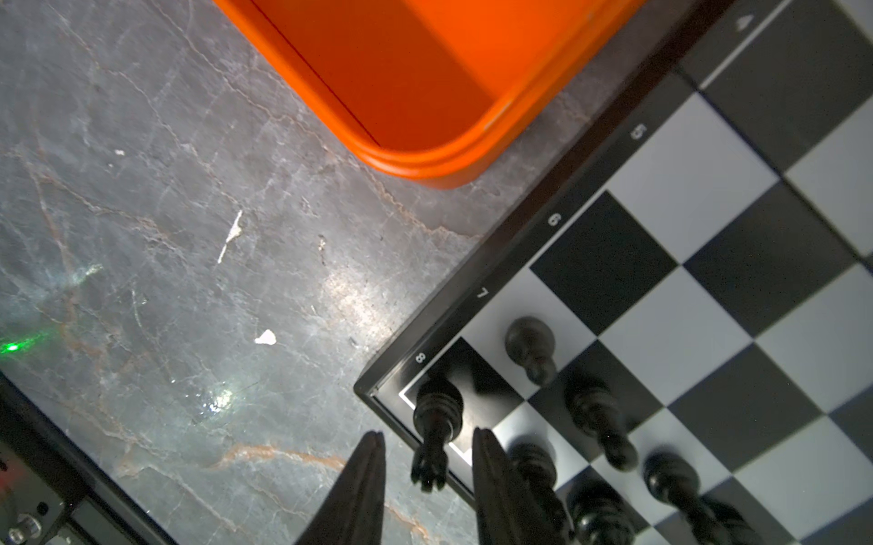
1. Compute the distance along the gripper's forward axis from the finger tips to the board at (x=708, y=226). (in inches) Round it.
About 1 in.
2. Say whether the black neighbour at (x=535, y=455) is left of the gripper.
no
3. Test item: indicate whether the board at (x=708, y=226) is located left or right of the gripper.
Right, that's it.
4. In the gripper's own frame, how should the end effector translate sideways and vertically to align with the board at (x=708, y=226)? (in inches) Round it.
It's 3 in right and 2 in up in the gripper's frame.
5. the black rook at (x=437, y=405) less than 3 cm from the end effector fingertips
yes
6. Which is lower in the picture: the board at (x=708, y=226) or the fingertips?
In the picture, the fingertips appear lower than the board at (x=708, y=226).
